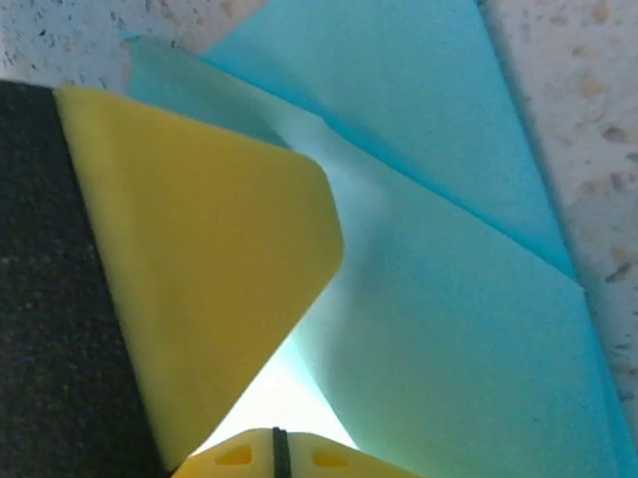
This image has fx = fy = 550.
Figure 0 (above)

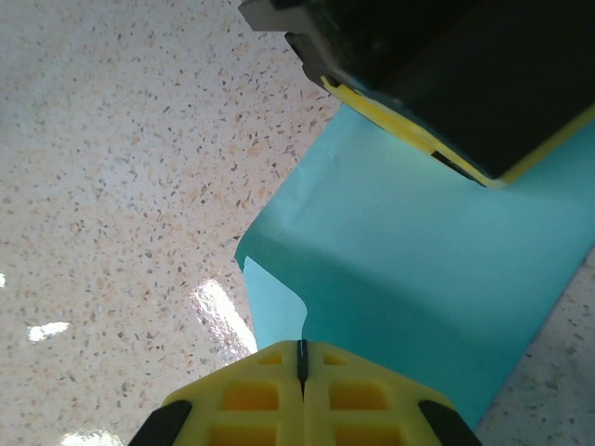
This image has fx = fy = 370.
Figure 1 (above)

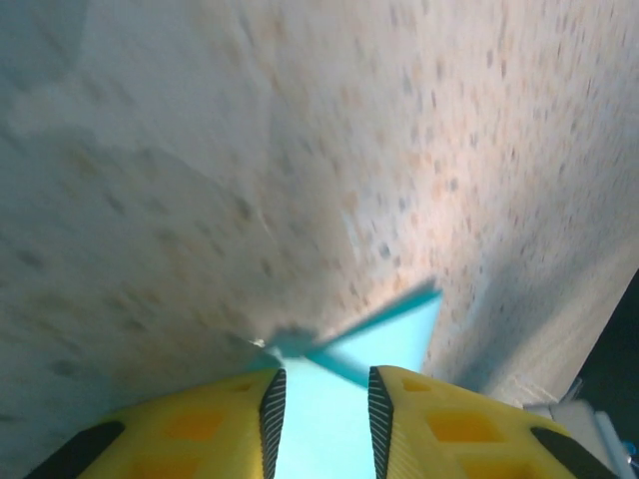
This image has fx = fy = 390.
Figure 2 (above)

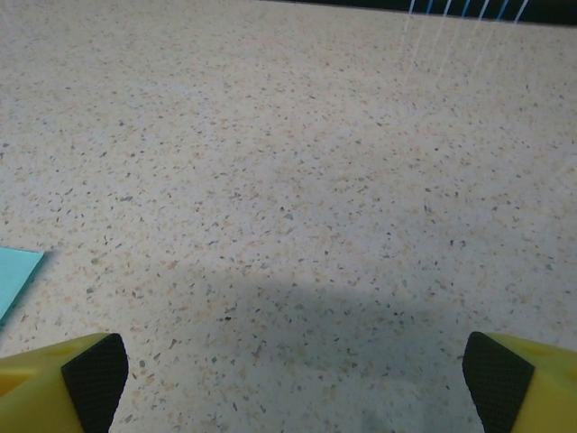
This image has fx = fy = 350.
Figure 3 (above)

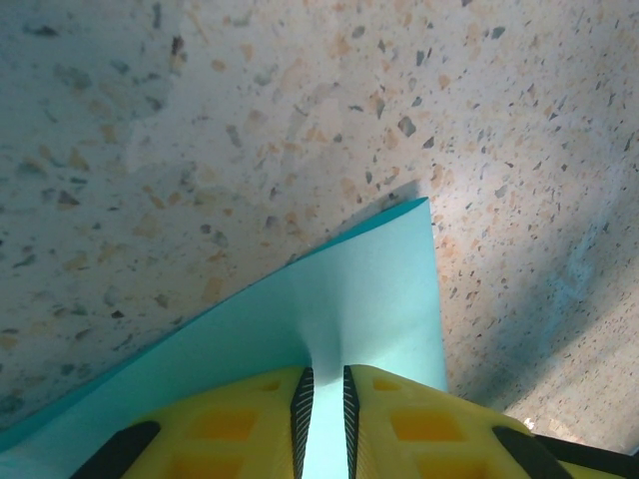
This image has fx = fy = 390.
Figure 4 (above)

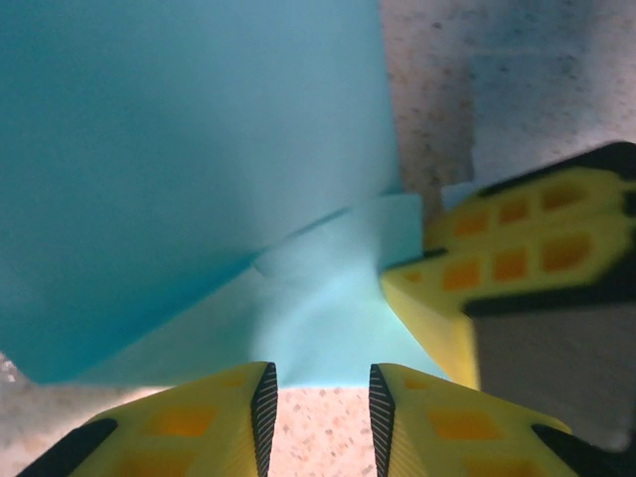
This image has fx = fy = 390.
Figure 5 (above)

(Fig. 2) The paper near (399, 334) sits 12.4 cm from the camera.
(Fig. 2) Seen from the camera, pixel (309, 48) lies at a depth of 6.2 cm.
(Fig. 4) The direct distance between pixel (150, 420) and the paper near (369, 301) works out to 5.1 cm.
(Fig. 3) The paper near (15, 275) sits 18.7 cm from the camera.
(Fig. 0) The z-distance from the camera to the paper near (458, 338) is 8.6 cm.
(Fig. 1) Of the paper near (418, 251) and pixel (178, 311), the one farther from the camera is pixel (178, 311).
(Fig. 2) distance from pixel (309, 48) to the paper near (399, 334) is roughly 9.1 cm
